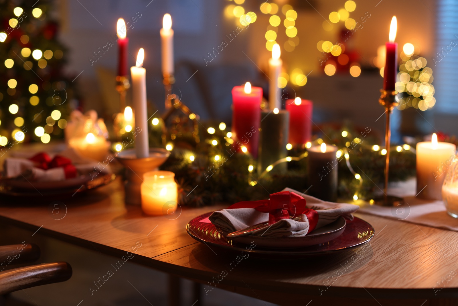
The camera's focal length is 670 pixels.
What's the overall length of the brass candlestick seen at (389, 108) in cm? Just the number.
21.9
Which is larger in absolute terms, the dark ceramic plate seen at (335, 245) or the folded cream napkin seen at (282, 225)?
dark ceramic plate
